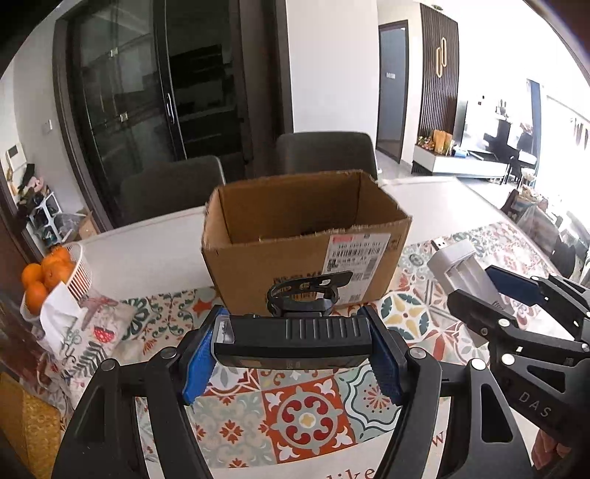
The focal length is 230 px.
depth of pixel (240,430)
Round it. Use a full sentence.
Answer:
The camera sees pixel (240,430) at a depth of 20 cm.
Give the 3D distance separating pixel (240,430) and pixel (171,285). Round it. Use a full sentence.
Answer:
Pixel (171,285) lies at a distance from pixel (240,430) of about 29 cm.
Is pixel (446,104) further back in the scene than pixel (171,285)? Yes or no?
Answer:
yes
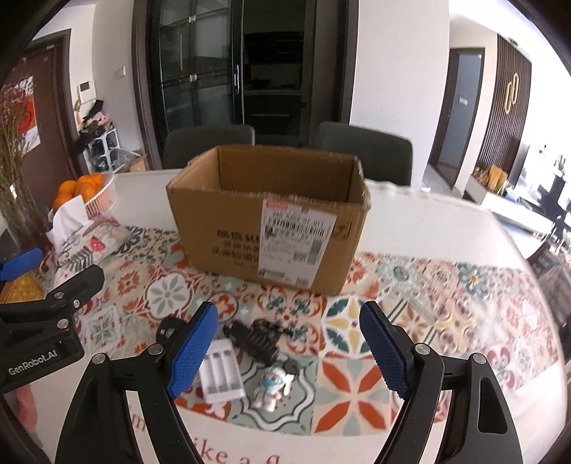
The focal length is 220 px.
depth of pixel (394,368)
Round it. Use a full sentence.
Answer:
The camera sees pixel (394,368) at a depth of 7 cm.
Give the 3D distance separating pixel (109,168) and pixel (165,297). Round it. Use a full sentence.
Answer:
Pixel (165,297) lies at a distance from pixel (109,168) of about 183 cm.
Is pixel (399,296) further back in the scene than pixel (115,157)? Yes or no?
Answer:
no
